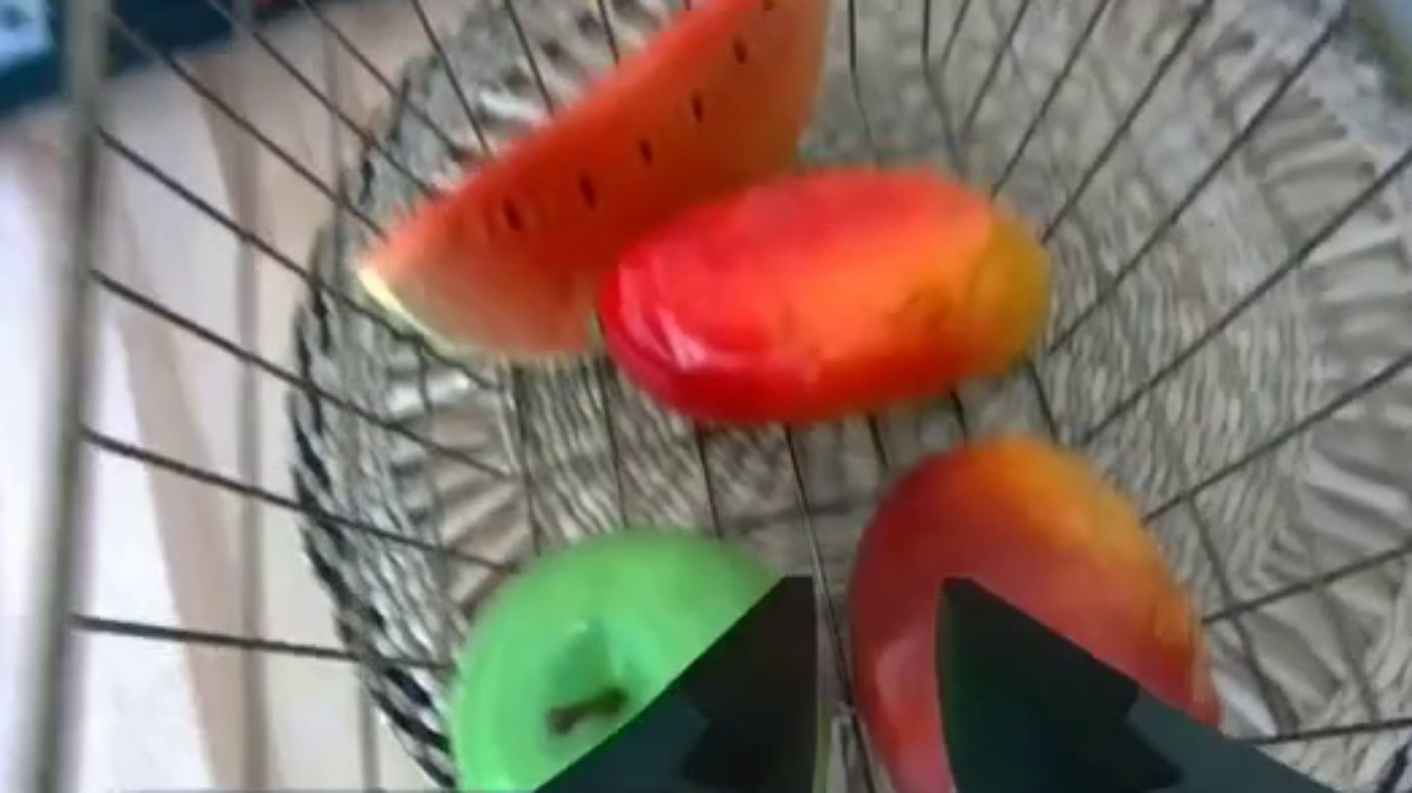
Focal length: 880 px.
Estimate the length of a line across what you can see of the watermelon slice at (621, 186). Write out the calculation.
True size ~ 13.5 cm
Edge pixels: (426, 333), (825, 33)
Size in the image = sqrt((825 - 426)**2 + (333 - 33)**2) = 499 px
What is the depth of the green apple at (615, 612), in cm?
17.9
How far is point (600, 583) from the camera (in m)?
0.179
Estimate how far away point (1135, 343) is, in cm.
25.8
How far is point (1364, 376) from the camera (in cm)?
25.3
